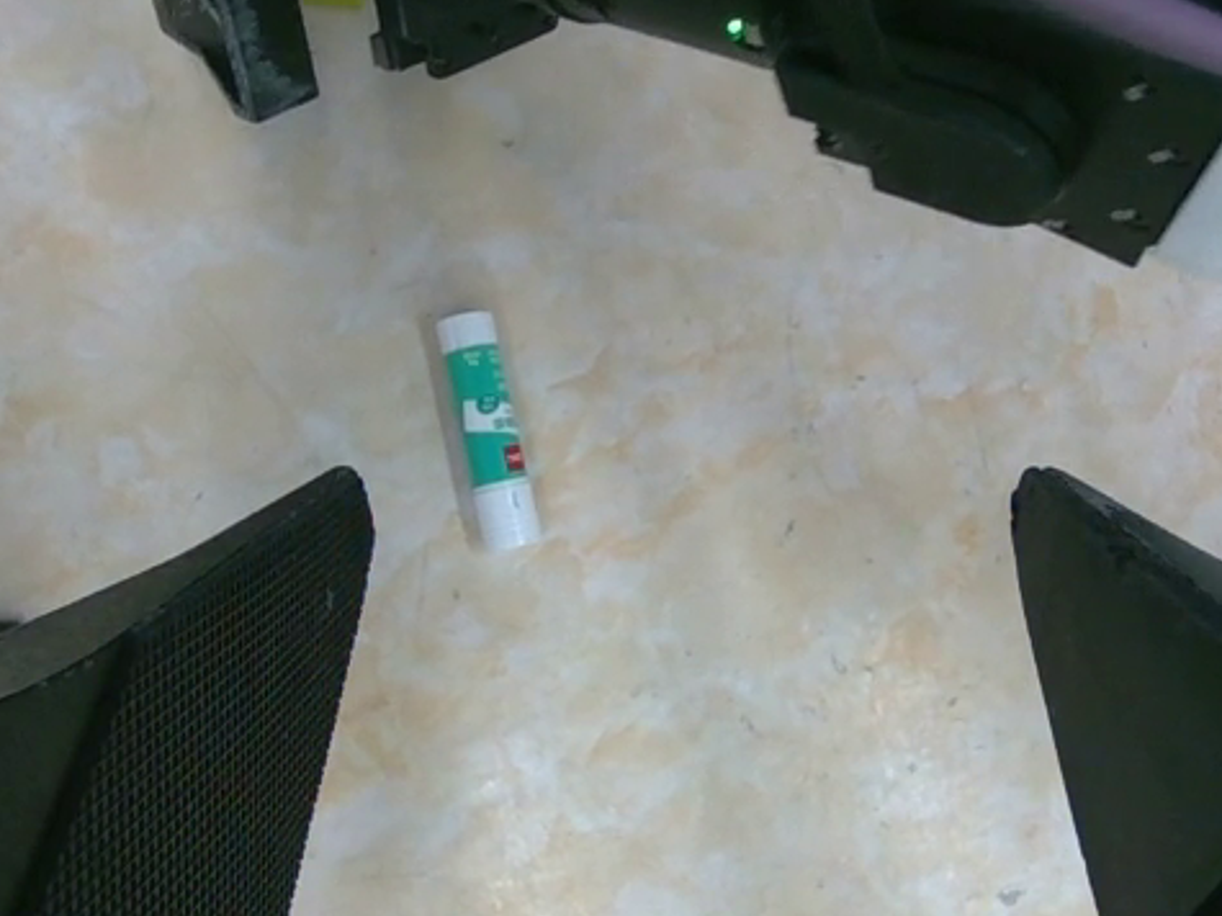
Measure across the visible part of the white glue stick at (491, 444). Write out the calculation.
True size ≈ 8.0 cm
Edge pixels: (464, 316), (514, 547)
Size in pixels = √((514 - 464)² + (547 - 316)²) = 236 px
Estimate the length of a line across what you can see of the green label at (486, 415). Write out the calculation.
True size ≈ 4.6 cm
Edge pixels: (473, 349), (500, 483)
Size in pixels = √((500 - 473)² + (483 - 349)²) = 137 px
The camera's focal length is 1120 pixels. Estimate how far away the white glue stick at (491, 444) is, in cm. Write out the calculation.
Distance from the camera = focal length · true size / size in pixels = 1120 · 8.0 / 236 = 38.0 cm
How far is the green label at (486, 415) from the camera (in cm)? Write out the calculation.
Distance from the camera = focal length · true size / size in pixels = 1120 · 4.6 / 137 = 37.6 cm
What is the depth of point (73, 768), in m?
0.078
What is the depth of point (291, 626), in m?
0.118
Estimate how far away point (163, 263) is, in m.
0.380
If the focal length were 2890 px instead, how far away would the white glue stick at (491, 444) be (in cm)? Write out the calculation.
Distance from the camera = focal length · true size / size in pixels = 2890 · 8.0 / 236 = 98.0 cm
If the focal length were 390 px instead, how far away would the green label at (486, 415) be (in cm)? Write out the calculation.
Distance from the camera = focal length · true size / size in pixels = 390 · 4.6 / 137 = 13.1 cm
